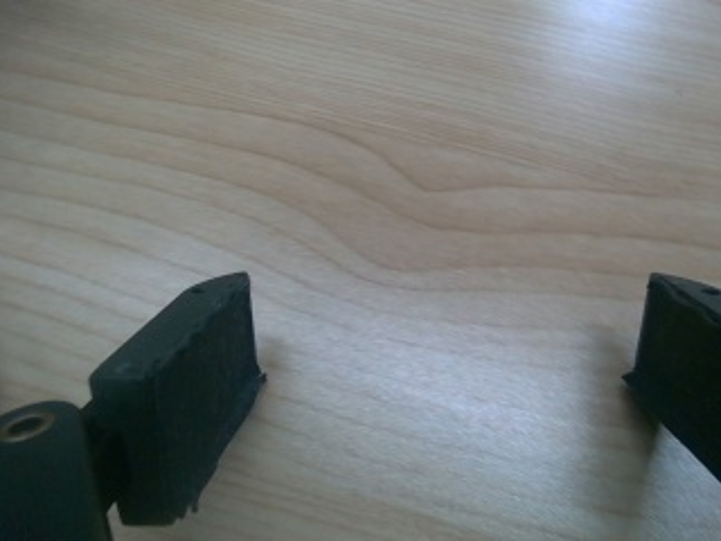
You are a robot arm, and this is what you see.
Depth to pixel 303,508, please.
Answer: 89 mm.
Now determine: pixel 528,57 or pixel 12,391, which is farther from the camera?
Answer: Pixel 528,57.
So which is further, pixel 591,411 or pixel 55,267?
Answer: Pixel 55,267.
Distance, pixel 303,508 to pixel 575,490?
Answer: 50 mm.
